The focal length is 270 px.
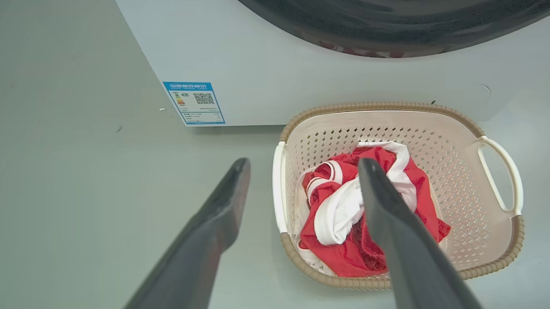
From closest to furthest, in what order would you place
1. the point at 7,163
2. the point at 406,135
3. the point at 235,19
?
the point at 235,19 → the point at 406,135 → the point at 7,163

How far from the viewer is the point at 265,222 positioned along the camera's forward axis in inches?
18.00

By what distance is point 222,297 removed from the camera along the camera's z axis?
40.2 centimetres

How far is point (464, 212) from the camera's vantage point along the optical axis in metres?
0.37

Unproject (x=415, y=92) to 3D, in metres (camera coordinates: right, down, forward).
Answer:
(0.227, -0.101, 0.420)

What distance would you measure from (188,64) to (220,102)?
0.273 feet

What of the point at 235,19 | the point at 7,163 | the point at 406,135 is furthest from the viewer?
the point at 7,163

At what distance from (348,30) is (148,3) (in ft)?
0.73

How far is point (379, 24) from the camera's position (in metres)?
0.28

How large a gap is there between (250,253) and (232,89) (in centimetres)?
25.6

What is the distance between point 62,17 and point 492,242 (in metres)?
1.03

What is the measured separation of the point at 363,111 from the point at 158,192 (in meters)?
0.37

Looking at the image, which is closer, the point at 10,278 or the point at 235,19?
the point at 235,19

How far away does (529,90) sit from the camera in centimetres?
60.4

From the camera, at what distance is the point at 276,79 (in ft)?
1.31

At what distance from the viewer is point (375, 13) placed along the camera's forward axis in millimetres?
275

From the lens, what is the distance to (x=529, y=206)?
456 millimetres

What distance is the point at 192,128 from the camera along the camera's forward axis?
1.820 ft

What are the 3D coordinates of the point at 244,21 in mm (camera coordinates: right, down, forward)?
(-35, -154, 321)

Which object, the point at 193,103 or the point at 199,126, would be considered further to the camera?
the point at 199,126

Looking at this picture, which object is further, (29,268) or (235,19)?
(29,268)

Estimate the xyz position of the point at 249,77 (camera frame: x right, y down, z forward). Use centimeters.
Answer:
(-3.6, -11.1, 39.8)

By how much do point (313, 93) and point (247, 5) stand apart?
18.0 cm
